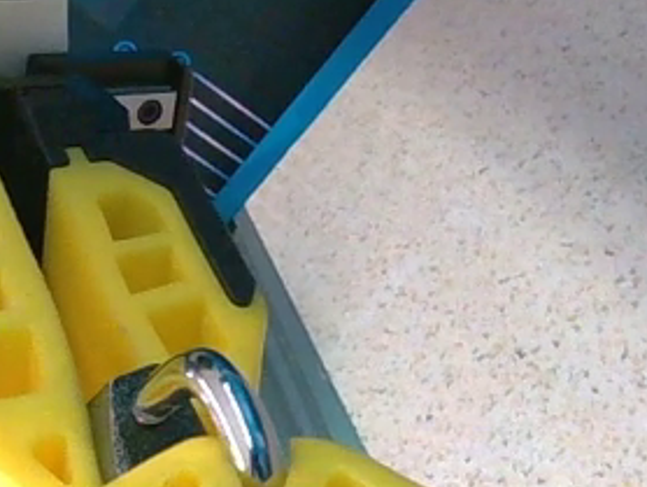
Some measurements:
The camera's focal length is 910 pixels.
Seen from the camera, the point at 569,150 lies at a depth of 449mm.
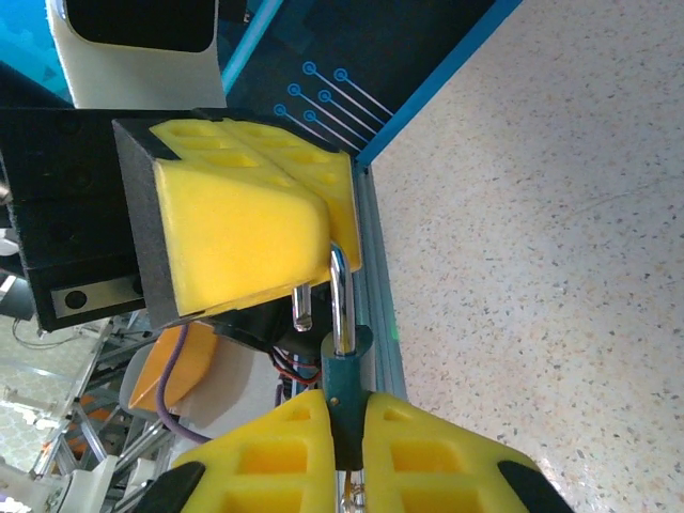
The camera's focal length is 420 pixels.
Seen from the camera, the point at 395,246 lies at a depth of 431mm.
